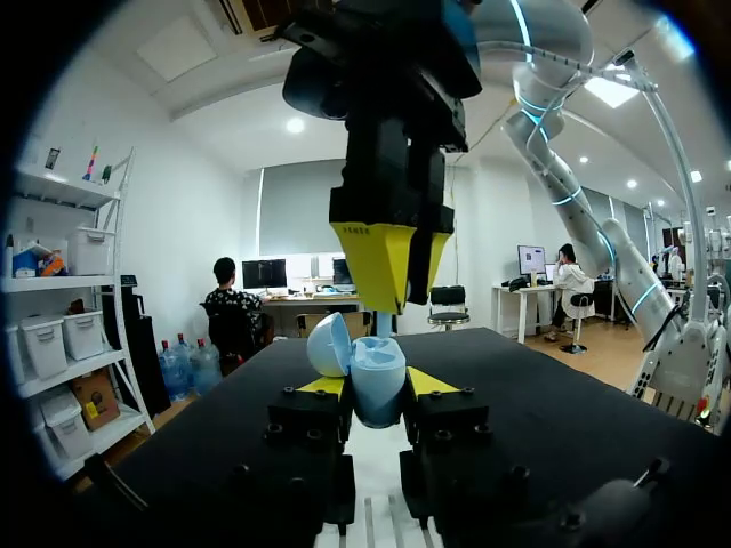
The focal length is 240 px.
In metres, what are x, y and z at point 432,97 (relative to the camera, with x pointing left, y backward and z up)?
(-0.023, -0.078, 0.076)

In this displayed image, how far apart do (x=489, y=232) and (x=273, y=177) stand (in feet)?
9.588

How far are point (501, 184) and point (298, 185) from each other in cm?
271.9

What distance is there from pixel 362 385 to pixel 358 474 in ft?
0.514

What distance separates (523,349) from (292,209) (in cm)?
294.7

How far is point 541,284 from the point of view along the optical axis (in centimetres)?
222.8

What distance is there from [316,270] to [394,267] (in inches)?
113.29

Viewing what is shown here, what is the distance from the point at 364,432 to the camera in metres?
0.244

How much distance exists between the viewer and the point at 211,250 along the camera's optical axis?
2209 mm

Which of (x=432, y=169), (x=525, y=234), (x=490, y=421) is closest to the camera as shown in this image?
(x=432, y=169)

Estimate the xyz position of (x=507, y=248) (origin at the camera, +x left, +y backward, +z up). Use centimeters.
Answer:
(-169.3, -278.0, 39.3)

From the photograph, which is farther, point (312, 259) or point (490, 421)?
point (312, 259)

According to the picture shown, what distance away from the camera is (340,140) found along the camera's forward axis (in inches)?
94.77

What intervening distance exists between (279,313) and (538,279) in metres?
3.047

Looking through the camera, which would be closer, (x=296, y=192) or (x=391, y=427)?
(x=391, y=427)

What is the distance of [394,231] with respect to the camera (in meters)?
0.079

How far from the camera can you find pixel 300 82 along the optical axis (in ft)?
0.314

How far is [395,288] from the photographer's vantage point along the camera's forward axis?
86mm

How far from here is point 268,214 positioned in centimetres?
282.3

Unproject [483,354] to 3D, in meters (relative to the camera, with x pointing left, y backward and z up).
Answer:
(-0.243, -0.492, -0.173)

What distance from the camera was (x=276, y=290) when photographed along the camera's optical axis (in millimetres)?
2598

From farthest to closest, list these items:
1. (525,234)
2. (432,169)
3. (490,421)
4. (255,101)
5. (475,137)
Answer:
(525,234) > (475,137) > (255,101) > (490,421) > (432,169)

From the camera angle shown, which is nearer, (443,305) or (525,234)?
(443,305)
